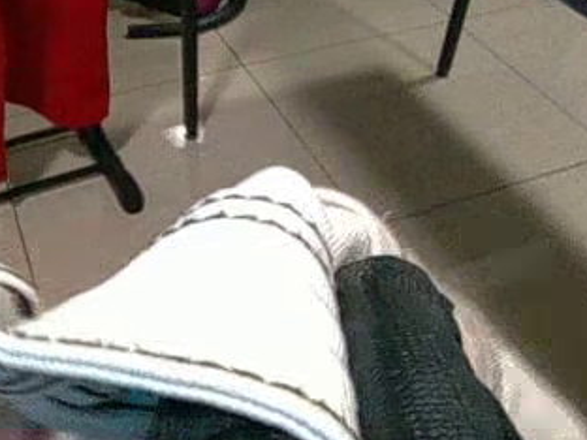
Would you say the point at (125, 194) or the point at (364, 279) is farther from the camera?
point at (125, 194)
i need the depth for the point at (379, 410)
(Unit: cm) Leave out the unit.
6.2
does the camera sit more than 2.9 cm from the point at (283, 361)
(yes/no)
Yes
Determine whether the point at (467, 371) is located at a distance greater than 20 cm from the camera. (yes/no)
No
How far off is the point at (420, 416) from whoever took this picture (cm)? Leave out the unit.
6.1
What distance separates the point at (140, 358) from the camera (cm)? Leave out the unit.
6.2
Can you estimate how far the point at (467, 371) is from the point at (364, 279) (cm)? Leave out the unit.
1.5
